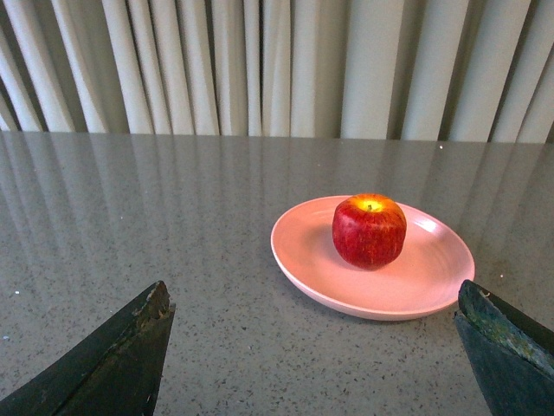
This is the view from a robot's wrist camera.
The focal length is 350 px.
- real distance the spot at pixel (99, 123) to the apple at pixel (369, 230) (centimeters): 65
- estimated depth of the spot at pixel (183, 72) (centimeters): 67
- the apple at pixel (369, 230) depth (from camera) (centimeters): 31
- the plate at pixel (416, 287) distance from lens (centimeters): 33
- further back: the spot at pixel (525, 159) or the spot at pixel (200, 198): spot at pixel (525, 159)
